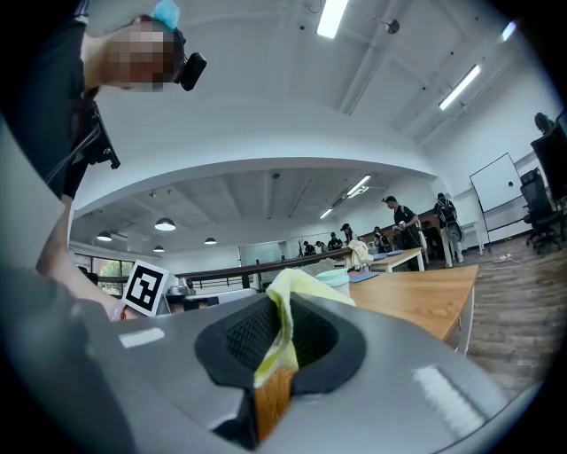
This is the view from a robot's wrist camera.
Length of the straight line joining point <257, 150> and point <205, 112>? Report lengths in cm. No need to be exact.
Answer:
Around 126 centimetres
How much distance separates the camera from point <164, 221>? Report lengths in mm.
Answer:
Around 2475 millimetres
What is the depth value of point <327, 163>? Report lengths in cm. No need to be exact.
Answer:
Around 169 centimetres
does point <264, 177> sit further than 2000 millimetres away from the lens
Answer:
Yep
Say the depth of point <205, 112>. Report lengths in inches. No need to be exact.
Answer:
Around 60 inches
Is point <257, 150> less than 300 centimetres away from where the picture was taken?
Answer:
Yep
